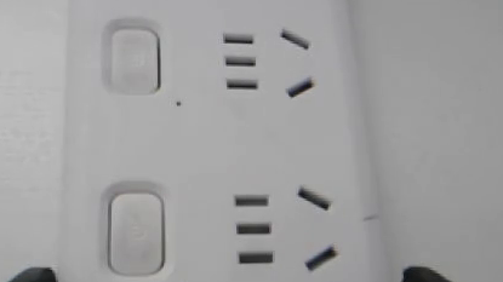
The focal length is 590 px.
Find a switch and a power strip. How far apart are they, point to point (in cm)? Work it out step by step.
Switch: at (136, 248), depth ≈ 12.0 cm
Power strip: at (222, 266), depth ≈ 12.0 cm
Offset in the image plane ≈ 1.8 cm
Depth offset = 12.0 - 12.0 = 0.0 cm
Total distance = sqrt(offset in the image plane^2 + depth offset^2) = sqrt(1.8^2 + 0.0^2) = 1.8 cm
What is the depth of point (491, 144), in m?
0.177
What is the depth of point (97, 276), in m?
0.117
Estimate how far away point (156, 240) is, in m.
0.121
